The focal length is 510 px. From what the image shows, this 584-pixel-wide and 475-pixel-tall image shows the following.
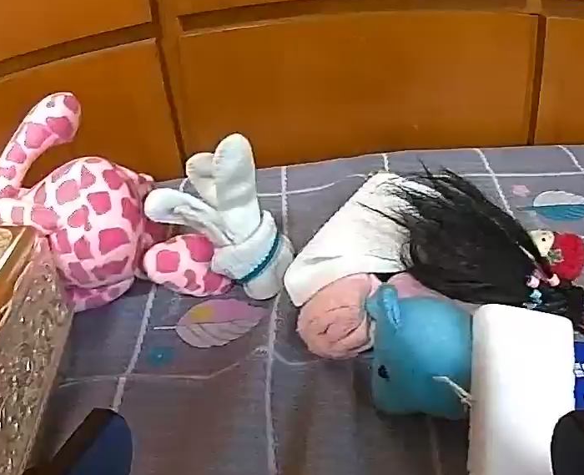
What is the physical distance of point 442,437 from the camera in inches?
10.16

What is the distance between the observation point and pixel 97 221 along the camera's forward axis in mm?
315

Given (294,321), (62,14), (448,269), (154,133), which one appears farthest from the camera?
(154,133)

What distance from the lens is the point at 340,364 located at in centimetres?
30.9

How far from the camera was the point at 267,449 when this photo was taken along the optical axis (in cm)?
26.2

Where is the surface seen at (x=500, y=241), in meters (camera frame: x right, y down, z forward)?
(0.126, 0.002, 0.293)

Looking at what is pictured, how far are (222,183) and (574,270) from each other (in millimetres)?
241

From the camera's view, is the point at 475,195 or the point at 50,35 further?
the point at 50,35

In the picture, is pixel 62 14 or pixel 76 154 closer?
pixel 62 14

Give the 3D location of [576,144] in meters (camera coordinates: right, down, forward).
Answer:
(0.344, -0.117, 0.551)

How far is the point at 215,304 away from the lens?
370 mm

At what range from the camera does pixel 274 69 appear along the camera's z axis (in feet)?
1.657

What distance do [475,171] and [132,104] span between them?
362 mm

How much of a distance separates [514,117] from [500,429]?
428 millimetres

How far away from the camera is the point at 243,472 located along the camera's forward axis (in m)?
0.251

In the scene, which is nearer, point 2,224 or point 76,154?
point 2,224

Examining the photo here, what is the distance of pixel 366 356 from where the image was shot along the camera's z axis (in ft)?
1.021

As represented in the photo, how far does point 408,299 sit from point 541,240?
0.145 metres

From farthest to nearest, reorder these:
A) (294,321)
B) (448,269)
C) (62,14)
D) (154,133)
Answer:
(154,133) → (62,14) → (294,321) → (448,269)

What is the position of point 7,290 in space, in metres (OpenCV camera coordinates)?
(-0.158, 0.028, 0.253)

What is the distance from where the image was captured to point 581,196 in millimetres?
435

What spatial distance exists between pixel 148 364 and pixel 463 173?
340mm

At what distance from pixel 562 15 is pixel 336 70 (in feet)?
0.853
